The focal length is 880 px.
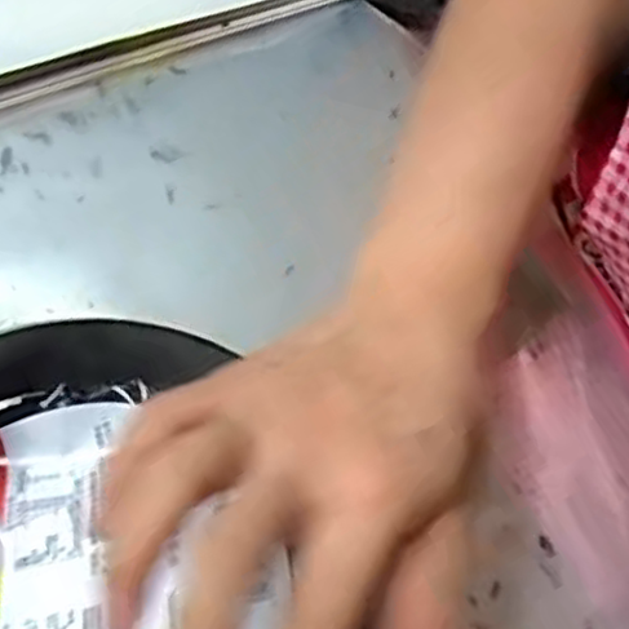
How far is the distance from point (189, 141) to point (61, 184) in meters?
0.071

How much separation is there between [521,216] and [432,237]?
1.34 inches

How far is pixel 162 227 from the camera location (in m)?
0.434

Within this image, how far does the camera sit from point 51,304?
0.413 meters

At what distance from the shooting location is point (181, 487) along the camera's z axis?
10.48 inches

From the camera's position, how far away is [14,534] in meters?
0.321

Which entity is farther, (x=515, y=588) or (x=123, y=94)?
(x=123, y=94)

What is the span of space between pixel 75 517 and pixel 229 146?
21.5 centimetres

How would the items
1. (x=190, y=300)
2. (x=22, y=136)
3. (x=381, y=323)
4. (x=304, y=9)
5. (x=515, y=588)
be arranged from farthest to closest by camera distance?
(x=304, y=9)
(x=22, y=136)
(x=190, y=300)
(x=515, y=588)
(x=381, y=323)

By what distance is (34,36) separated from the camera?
1.860 ft

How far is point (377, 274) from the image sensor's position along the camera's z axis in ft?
1.069

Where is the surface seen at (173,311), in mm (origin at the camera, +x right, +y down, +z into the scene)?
(-67, -1, 418)

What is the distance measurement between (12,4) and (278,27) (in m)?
0.190

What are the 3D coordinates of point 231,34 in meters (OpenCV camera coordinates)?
(-0.048, -0.163, 0.497)

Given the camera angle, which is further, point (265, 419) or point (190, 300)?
point (190, 300)

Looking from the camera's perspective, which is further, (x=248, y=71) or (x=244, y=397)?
(x=248, y=71)

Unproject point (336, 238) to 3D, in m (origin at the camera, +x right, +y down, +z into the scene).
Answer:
(0.010, -0.038, 0.432)

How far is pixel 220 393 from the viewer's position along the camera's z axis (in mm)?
296

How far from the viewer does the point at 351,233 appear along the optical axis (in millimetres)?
432

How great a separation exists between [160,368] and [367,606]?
0.129 metres

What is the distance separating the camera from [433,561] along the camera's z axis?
0.954 feet

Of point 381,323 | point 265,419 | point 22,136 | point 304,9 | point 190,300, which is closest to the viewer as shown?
point 265,419

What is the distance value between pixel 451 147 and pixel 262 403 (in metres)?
0.121
